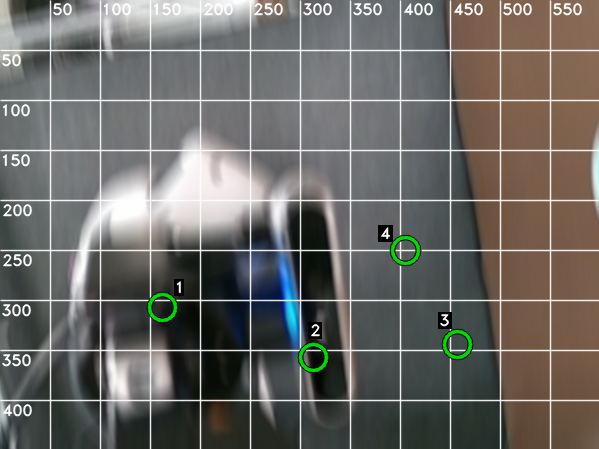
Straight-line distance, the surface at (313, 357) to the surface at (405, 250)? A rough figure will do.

It comes to 4 feet.

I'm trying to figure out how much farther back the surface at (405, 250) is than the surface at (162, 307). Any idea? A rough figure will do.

Estimated 4 feet.

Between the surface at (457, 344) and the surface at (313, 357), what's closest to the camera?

Going with the surface at (313, 357).

